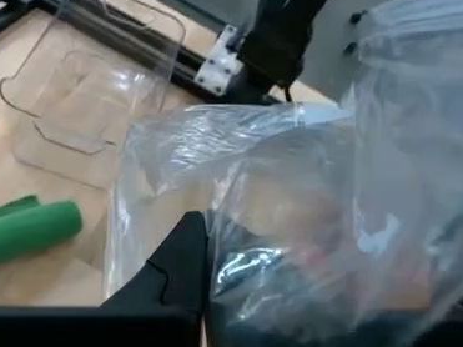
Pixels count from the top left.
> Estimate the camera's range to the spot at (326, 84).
91.1 inches
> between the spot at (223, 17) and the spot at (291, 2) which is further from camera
the spot at (223, 17)
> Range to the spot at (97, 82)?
22.5 inches
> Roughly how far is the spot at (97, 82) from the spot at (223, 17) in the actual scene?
75.0 inches
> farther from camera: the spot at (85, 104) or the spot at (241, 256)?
the spot at (85, 104)
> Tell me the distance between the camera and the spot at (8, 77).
20.0 inches
